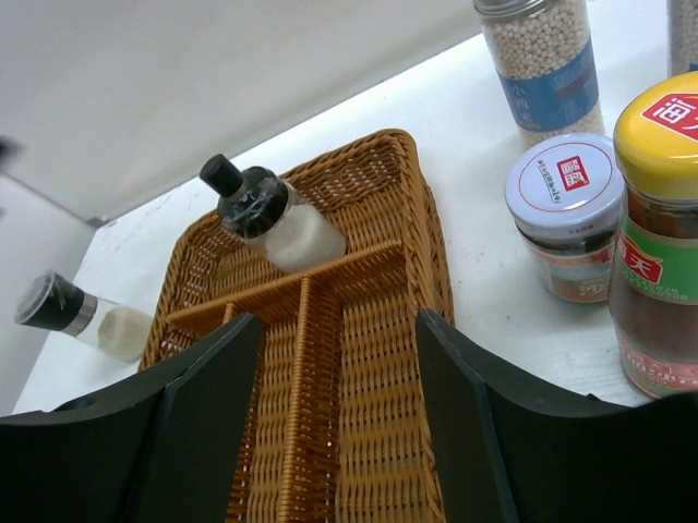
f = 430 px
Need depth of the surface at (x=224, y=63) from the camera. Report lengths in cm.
approx. 55.8 centimetres
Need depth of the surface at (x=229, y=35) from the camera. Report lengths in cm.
approx. 52.3 centimetres
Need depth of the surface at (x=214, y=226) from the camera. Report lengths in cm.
approx. 47.2 centimetres
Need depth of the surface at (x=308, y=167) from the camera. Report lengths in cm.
approx. 41.4 centimetres
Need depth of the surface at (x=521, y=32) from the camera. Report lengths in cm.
approx. 25.0 centimetres
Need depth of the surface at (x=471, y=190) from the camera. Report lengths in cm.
approx. 37.3 centimetres
